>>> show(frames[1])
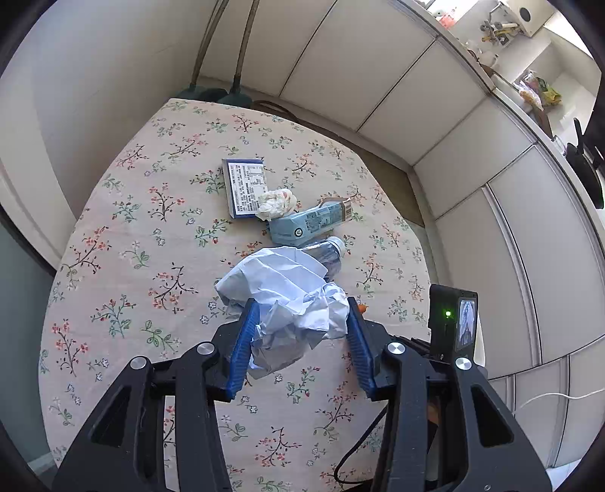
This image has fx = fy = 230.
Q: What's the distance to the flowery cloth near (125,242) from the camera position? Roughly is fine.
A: approximately 22 cm
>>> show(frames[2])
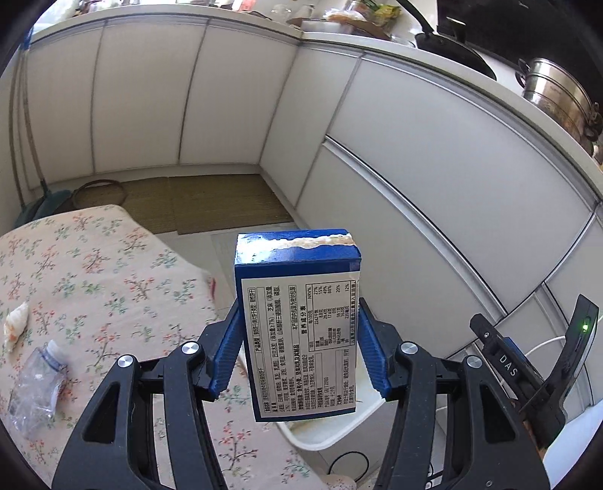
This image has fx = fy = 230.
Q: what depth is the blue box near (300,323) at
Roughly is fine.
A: approximately 10 cm
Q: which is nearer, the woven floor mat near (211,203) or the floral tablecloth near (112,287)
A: the floral tablecloth
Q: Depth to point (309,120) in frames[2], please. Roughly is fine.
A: approximately 77 cm
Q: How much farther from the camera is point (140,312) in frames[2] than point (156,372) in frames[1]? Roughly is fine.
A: 21 cm
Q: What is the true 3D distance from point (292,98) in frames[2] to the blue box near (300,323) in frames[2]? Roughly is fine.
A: approximately 97 cm
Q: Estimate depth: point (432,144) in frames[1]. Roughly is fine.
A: approximately 102 cm
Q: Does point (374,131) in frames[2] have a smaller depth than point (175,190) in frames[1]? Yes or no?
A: no
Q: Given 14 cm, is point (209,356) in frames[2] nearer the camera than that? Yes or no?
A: yes
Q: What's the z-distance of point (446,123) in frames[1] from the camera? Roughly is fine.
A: approximately 88 cm
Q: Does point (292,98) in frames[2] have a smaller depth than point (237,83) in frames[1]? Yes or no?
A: no
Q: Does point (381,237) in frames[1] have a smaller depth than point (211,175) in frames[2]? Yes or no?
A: yes
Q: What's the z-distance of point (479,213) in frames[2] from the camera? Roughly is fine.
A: approximately 38 cm
